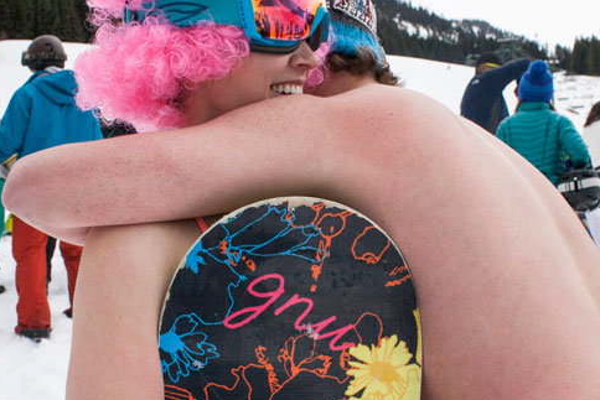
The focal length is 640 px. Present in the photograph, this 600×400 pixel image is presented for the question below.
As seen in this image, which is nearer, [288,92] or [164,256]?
[164,256]

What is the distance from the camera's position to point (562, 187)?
12.4ft

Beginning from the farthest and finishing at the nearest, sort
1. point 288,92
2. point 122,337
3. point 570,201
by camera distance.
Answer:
point 570,201 > point 288,92 > point 122,337

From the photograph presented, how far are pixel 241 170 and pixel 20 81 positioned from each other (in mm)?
30278

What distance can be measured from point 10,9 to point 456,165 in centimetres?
5356

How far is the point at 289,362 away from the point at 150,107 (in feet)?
1.86

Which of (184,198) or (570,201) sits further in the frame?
(570,201)

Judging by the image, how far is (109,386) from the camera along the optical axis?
86cm

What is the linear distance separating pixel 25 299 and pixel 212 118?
413cm

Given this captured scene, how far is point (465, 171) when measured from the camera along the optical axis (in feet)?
3.20

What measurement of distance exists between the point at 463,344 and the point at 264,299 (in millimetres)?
301

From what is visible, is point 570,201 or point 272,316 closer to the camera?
point 272,316

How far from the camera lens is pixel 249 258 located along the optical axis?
3.04 feet

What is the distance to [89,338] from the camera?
2.93ft

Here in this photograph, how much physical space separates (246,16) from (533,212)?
0.57m

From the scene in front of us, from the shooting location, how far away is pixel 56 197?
95 cm

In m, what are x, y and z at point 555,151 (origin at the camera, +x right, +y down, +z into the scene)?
(1.69, -0.31, 4.27)

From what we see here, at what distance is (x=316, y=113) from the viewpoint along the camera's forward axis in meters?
1.03

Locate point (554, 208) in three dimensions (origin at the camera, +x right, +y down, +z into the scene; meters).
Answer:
(0.46, 0.02, 1.16)

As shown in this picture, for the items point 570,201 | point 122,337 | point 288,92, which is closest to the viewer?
point 122,337

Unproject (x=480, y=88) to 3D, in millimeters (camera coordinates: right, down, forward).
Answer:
(1400, -859, 5076)

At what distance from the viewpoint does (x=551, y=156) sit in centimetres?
427

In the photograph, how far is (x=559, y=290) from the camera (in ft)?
3.07
